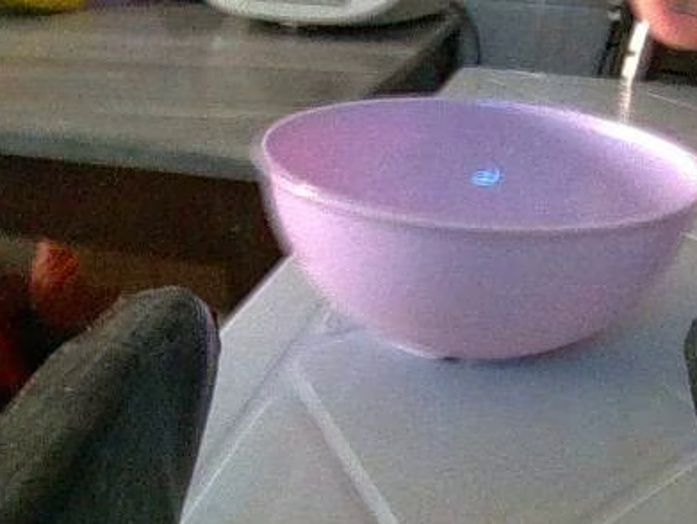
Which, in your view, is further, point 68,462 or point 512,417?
point 512,417

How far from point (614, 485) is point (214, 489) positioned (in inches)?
4.08

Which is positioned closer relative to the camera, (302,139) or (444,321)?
(444,321)

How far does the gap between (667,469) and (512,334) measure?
0.056m

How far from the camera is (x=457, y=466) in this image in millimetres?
190

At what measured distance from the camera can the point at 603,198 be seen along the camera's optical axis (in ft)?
0.883

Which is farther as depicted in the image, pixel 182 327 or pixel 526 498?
pixel 526 498

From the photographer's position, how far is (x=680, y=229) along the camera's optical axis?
0.192m

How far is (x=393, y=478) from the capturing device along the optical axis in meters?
0.186

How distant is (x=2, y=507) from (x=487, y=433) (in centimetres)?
16.1

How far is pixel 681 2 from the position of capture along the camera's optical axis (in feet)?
1.908

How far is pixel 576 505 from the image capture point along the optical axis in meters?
0.176

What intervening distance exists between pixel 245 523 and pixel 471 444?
0.066m

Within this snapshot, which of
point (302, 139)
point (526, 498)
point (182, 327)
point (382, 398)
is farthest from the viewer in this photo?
point (302, 139)

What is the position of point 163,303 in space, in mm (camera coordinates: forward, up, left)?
(90, -5, 22)

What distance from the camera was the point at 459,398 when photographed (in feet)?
0.714

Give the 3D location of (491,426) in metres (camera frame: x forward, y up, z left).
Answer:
(0.205, -0.048, -0.042)

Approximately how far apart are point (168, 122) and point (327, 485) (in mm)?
358

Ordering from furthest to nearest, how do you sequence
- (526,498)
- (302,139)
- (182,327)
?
(302,139), (526,498), (182,327)

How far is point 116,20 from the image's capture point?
2.759ft

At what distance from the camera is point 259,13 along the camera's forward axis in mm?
781

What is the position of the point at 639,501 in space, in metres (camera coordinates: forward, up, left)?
(0.177, -0.062, -0.075)

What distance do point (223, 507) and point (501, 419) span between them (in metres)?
0.083
